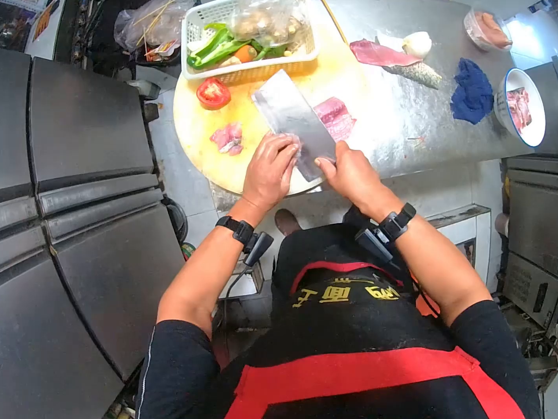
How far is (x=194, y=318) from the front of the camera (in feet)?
0.976

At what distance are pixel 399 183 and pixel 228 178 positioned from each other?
117.4cm

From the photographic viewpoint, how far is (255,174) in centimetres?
42.4

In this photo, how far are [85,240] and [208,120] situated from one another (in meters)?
0.604

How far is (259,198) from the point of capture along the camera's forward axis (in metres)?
0.429

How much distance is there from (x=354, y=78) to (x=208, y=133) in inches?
13.23

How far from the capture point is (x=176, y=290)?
1.012ft

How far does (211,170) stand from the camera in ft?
1.608

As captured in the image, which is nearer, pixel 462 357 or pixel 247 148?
pixel 462 357

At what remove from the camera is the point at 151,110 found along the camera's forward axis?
4.183 ft

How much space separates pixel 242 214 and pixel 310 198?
43.80 inches

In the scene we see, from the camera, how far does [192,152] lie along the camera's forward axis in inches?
19.03

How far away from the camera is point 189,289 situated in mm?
312

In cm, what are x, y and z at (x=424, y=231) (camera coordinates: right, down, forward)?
(21.3, 3.2, 30.7)

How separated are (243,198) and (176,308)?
229 mm

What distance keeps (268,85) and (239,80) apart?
0.073 meters

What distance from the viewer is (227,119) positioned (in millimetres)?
478

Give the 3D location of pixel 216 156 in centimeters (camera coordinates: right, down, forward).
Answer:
(-13.0, -11.1, 48.5)

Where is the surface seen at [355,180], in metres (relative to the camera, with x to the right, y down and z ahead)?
(0.120, -0.047, 0.366)
